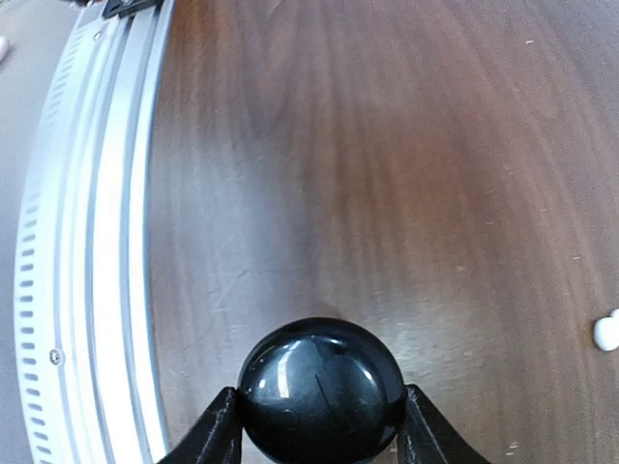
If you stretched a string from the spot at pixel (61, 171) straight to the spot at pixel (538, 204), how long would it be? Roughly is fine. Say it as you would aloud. Three hundred twenty millimetres
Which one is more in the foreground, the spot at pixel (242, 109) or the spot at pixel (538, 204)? The spot at pixel (538, 204)
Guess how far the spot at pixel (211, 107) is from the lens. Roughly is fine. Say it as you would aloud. One hundred ninety-two millimetres
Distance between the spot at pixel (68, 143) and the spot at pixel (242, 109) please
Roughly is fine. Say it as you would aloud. One hundred forty-five millimetres
